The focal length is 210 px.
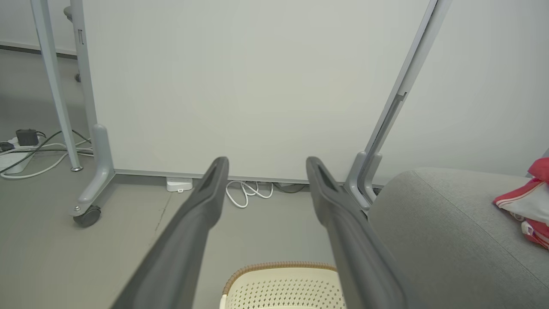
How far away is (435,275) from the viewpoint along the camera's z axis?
1.431 feet

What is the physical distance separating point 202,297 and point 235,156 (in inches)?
16.86

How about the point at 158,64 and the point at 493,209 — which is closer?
the point at 493,209

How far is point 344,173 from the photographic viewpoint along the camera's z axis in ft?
2.968

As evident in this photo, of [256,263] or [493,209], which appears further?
[256,263]

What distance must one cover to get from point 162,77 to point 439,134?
107.6cm

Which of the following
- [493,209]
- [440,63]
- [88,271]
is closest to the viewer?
[493,209]

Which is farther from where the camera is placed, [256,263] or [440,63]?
[440,63]

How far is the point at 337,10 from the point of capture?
59.3 cm

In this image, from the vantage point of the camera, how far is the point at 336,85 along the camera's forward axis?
2.303 ft

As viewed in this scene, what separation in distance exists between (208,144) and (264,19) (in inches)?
16.78

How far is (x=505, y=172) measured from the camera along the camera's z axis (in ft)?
3.550

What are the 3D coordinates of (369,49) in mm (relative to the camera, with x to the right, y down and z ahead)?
(302, -317, 662)

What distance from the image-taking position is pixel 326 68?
668 millimetres

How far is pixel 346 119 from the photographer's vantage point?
0.774 metres

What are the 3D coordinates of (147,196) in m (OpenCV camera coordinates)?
(-0.446, 0.170, 0.727)

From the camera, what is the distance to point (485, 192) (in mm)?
479

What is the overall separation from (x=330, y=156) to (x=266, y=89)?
38.1 cm

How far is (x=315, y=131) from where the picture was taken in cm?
77.5

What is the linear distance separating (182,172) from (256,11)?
57.7 centimetres

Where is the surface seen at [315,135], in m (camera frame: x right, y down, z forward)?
(0.154, -0.048, 0.783)

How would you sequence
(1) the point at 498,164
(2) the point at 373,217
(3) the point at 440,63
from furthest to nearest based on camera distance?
(1) the point at 498,164 > (3) the point at 440,63 > (2) the point at 373,217

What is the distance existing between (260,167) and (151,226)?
15.93 inches
